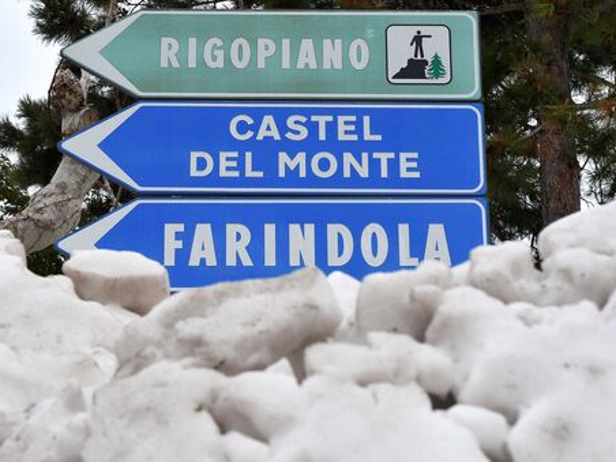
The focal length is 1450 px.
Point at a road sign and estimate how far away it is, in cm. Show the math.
Pixel: (286, 236)
Edges: (57, 244), (487, 232)
Span in pixels = sqrt((487 - 57)^2 + (244 - 232)^2) = 430 px
Real span ≈ 145.8 cm
Depth = focal length * real span / span in pixels = 1450 * 145.8 / 430 = 491.7 cm
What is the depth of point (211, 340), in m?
2.88
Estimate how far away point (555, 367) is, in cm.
278.3
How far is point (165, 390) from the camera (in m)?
2.83
